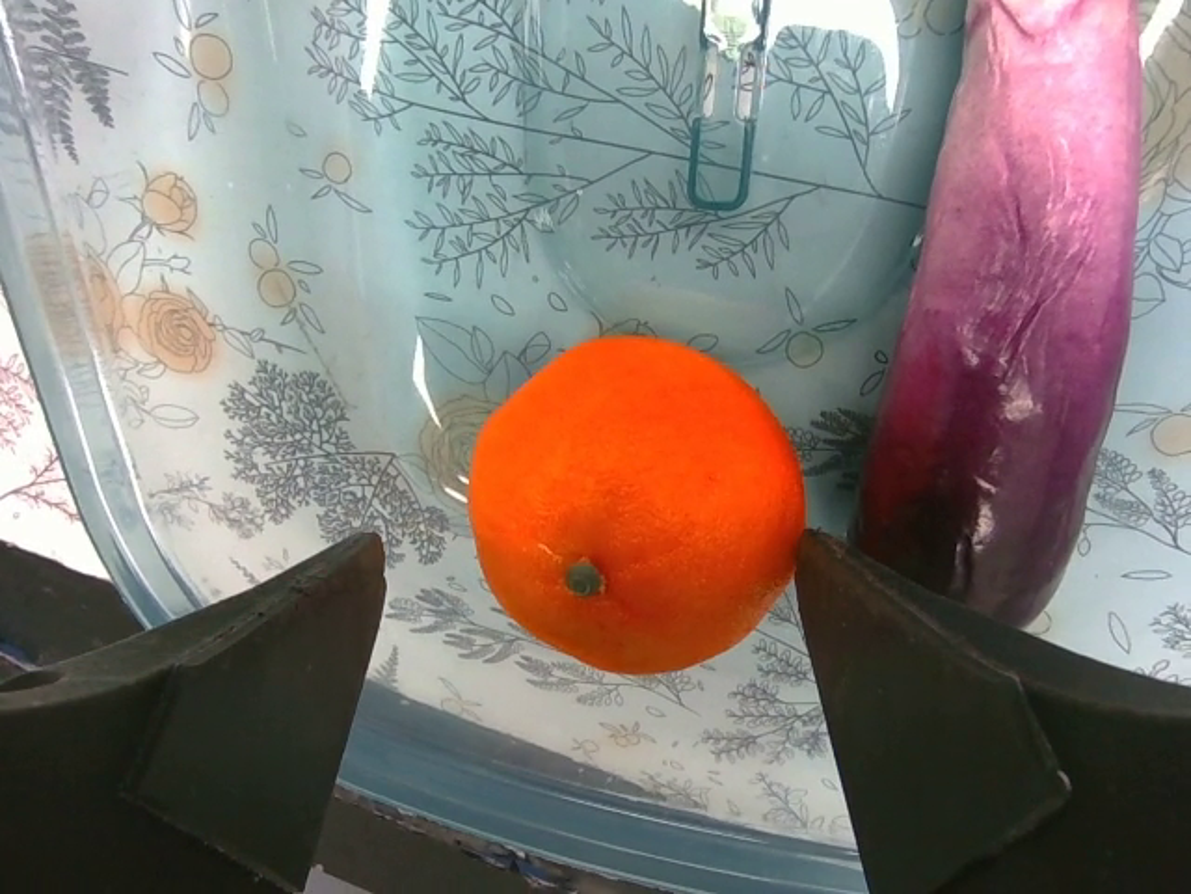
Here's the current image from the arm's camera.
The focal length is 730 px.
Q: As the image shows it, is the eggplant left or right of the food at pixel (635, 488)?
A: right
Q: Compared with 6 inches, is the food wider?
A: no
